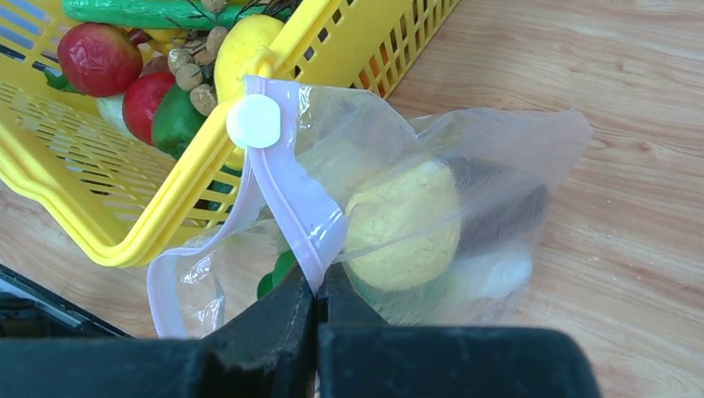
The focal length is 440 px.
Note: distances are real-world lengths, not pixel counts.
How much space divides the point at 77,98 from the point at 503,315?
49.2cm

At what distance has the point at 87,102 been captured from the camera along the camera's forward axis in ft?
1.557

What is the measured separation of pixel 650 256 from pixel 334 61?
0.321 metres

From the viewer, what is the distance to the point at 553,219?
1.359ft

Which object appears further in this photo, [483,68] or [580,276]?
[483,68]

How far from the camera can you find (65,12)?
0.400 meters

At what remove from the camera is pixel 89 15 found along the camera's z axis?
0.400 metres

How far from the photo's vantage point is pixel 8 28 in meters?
0.395

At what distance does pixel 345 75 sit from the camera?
35.4cm

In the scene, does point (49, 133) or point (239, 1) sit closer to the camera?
point (49, 133)

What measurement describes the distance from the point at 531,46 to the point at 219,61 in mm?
317

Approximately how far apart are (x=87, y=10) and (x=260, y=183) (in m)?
0.390

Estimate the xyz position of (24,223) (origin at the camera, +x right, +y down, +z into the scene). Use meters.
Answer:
(-0.466, 0.035, 0.599)

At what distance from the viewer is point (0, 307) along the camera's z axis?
1.762 ft

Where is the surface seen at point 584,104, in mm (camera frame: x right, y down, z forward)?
(225, -92, 430)

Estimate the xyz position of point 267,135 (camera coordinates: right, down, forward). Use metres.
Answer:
(-0.024, -0.018, 0.121)

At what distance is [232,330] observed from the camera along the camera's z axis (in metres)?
0.082

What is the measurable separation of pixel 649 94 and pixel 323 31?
32.1cm

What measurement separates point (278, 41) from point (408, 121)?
24.3 cm

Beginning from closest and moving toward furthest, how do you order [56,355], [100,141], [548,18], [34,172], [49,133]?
[56,355], [34,172], [49,133], [100,141], [548,18]

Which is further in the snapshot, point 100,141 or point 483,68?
point 483,68

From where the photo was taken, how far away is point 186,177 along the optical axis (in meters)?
0.245

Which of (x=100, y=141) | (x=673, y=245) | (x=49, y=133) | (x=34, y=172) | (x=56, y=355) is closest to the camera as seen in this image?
(x=56, y=355)
